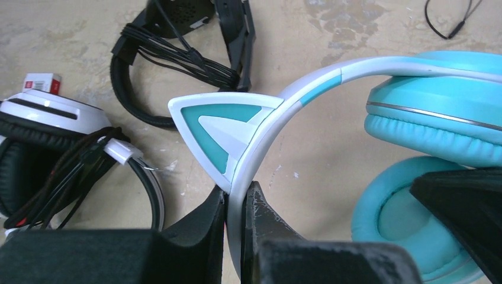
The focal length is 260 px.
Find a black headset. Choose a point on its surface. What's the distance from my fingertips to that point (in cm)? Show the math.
Where the fingertips would meet: at (241, 187), depth ≈ 14.8 cm
Black headset: at (180, 13), depth ≈ 30.8 cm
Ahead = object depth - fingertip depth = 30.8 - 14.8 = 16.0 cm
Right of the fingertips ≈ -8.3 cm
Down from the fingertips ≈ -18.5 cm
Total distance = sqrt(ahead^2 + right^2 + down^2) = sqrt(16.0^2 + (-8.3)^2 + (-18.5)^2) = 25.8 cm
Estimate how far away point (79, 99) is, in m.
0.338
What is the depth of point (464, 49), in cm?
31.0
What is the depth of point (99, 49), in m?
0.351
